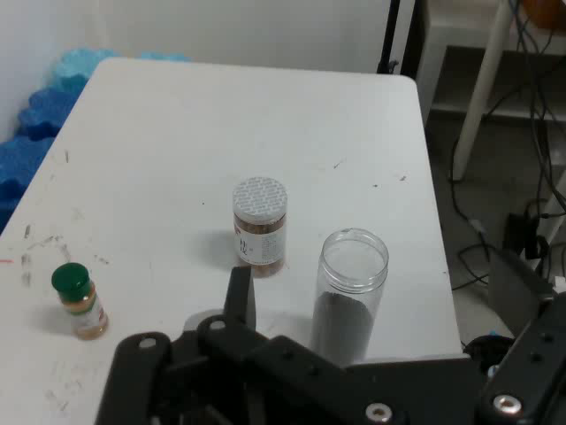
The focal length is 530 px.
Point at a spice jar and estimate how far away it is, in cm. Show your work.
Location: (260, 197)
Opposite edges: (234, 227), (285, 227)
Span in pixels = 285 − 234 = 51 px
Physical span ≈ 5.9 cm
Distance from the camera = focal length × physical span / span in pixels = 530 × 5.9 / 51 = 61.3 cm
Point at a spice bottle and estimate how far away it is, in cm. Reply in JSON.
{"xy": [72, 281], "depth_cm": 54.9}
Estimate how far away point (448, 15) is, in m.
1.345
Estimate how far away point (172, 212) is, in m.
0.753
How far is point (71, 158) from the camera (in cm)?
82.3
